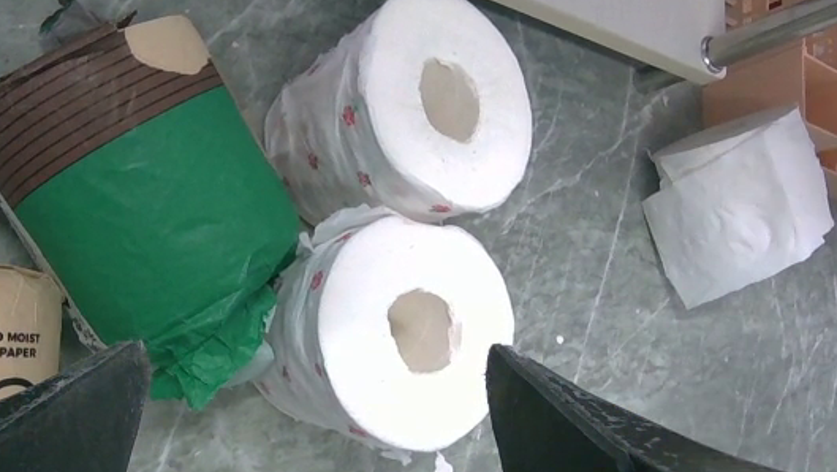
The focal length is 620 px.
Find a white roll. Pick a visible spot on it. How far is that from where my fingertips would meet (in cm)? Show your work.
Where the fingertips would meet: at (343, 359), depth ≈ 14.9 cm
White roll: at (409, 119), depth ≈ 29.0 cm
Forward = object depth - fingertip depth = 29.0 - 14.9 = 14.1 cm
Right of the fingertips ≈ 3.2 cm
Down from the fingertips ≈ -9.5 cm
Distance = √(forward² + right² + down²) = √(14.1² + 3.2² + (-9.5)²) = 17.3 cm
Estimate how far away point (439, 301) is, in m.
0.296
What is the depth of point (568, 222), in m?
0.499
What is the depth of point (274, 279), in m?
0.322
